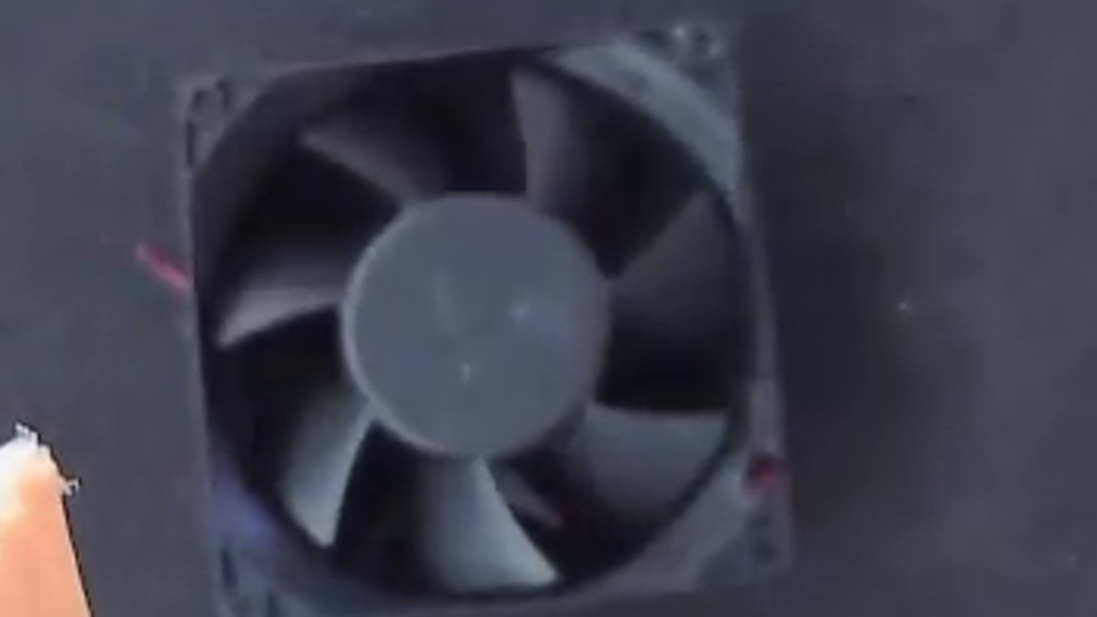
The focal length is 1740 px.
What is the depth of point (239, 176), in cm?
27.7
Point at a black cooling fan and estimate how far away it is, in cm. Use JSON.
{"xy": [481, 324], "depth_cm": 27.6}
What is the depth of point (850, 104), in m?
0.318
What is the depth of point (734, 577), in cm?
26.7
